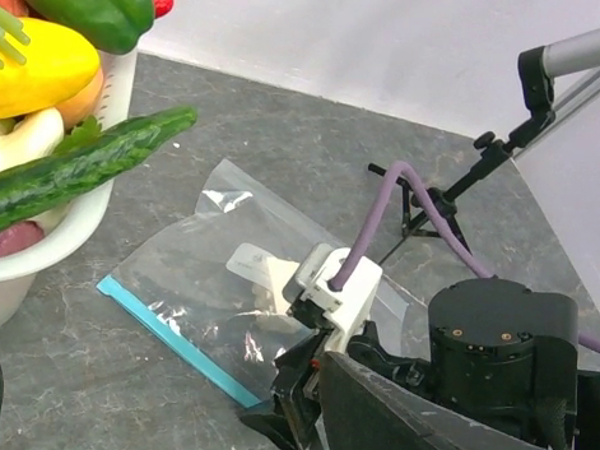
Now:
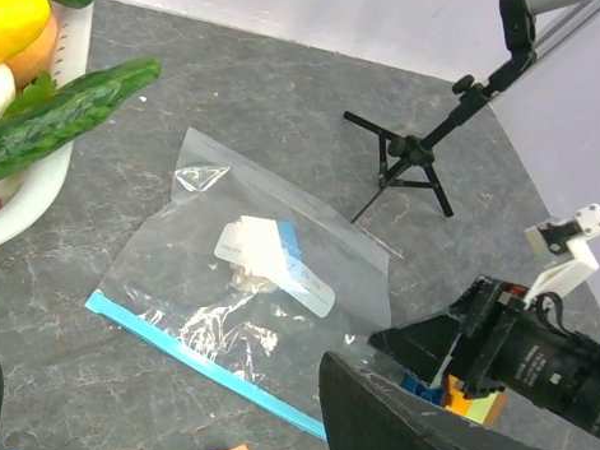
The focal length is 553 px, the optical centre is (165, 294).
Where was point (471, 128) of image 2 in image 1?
[495, 183]
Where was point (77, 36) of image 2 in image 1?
[120, 85]
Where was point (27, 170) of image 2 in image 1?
[70, 203]
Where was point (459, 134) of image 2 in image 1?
[482, 188]
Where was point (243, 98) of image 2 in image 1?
[272, 148]
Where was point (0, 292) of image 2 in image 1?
[35, 319]
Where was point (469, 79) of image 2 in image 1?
[490, 136]
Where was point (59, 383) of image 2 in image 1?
[86, 408]
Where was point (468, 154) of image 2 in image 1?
[491, 208]
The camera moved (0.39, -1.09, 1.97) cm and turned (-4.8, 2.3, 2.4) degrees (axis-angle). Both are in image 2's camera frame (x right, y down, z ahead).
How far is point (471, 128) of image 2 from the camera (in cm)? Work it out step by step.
Same point in image 1: (495, 183)
Lens distortion: small
With the camera's turn undone = (495, 183) rotated by (4.8, -2.3, -2.4) degrees = (466, 124)
Disparity in x = 466 − 471 = -5 px, too small to triangulate
Depth ≈ 83.3 cm
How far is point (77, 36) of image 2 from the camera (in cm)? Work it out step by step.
Same point in image 1: (120, 85)
Lens distortion: small
With the camera's turn undone = (120, 85) rotated by (4.8, -2.3, -2.4) degrees = (85, 32)
Disparity in x = 85 − 77 = 8 px, too small to triangulate
Depth ≈ 36.6 cm
